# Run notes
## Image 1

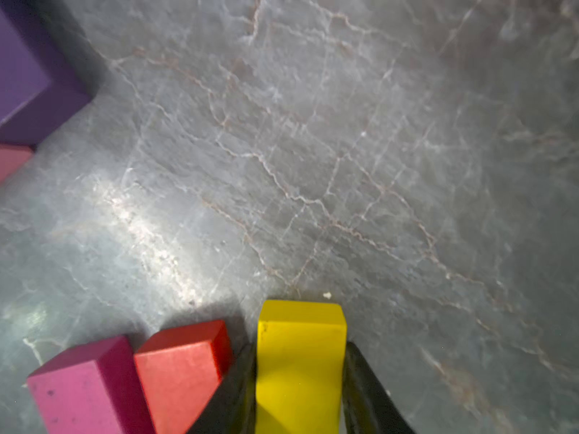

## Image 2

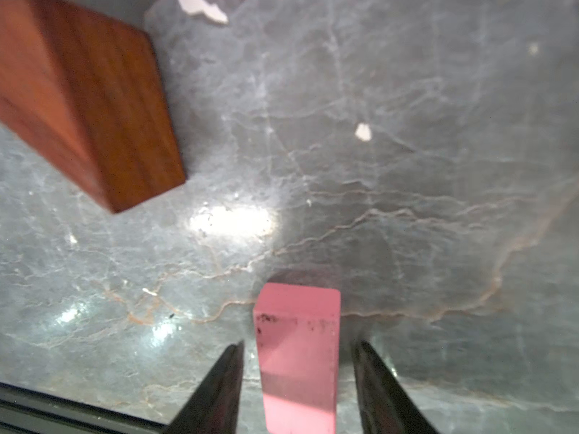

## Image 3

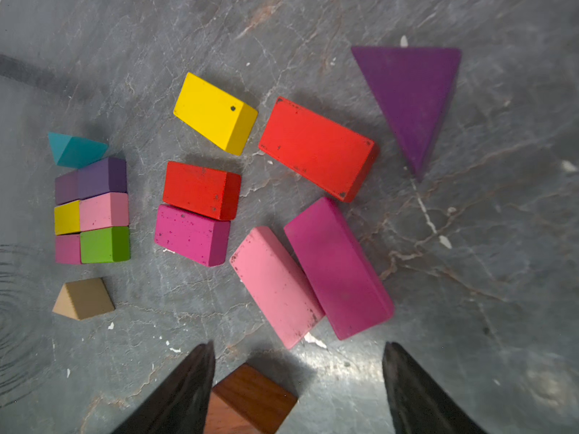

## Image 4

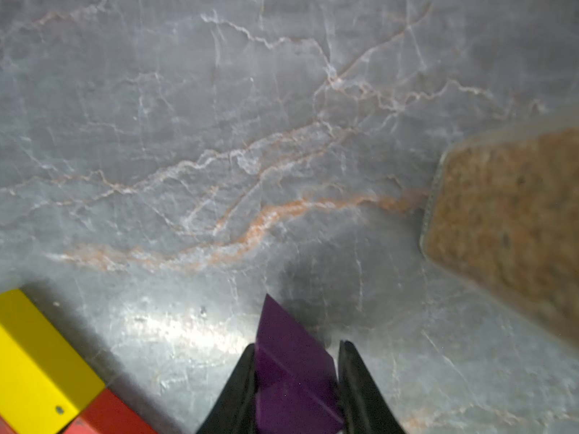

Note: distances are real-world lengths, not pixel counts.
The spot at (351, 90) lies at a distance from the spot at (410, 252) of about 7 cm.
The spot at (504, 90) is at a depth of 9 cm.
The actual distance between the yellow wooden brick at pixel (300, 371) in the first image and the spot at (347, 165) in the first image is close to 7 cm.
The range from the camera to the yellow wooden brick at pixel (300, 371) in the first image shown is 8 cm.
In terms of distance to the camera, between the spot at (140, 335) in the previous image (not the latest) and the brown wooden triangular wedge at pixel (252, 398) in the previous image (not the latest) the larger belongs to the spot at (140, 335) in the previous image (not the latest).
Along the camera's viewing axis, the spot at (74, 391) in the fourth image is 11 cm out.
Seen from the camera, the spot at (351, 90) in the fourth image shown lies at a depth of 10 cm.
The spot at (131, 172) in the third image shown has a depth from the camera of 23 cm.
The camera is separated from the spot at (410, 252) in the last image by 10 cm.
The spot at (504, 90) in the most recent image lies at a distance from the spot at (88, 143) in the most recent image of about 18 cm.
